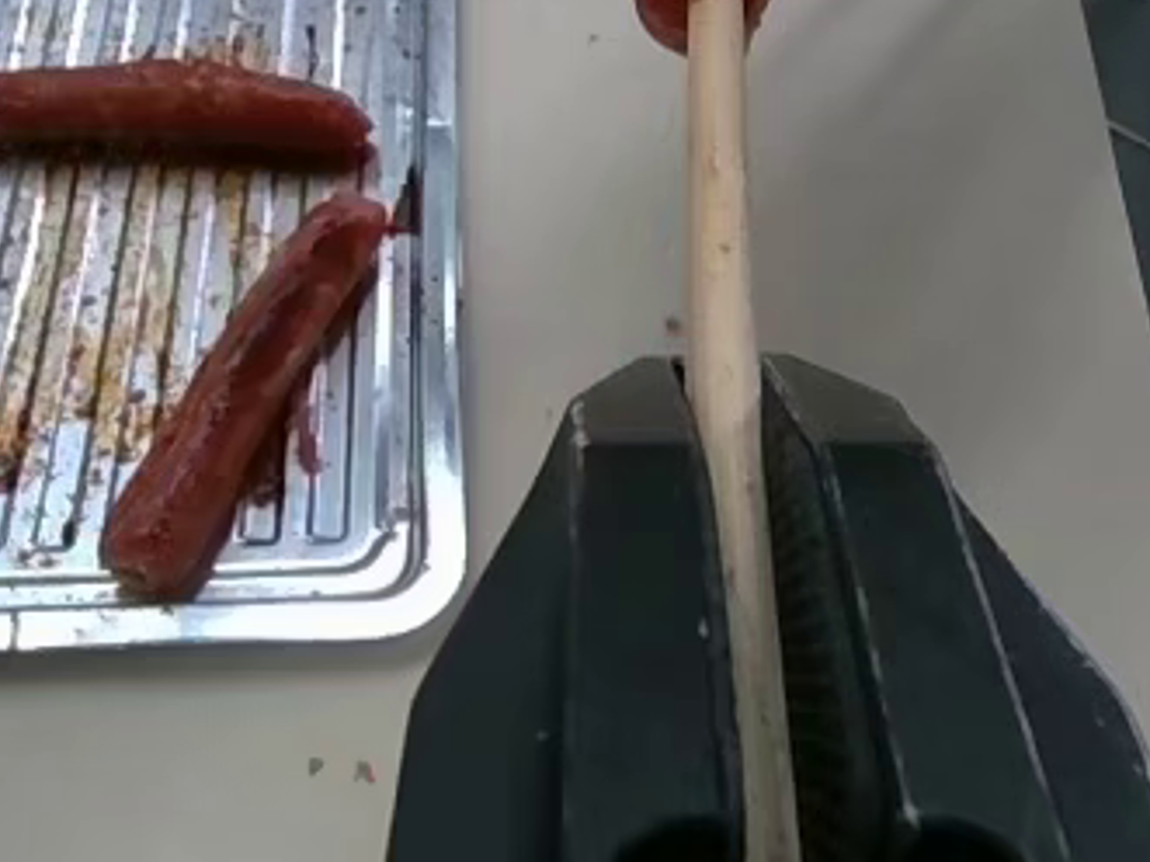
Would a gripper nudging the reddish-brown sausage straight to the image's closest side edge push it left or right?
left
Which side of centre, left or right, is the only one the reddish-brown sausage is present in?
left
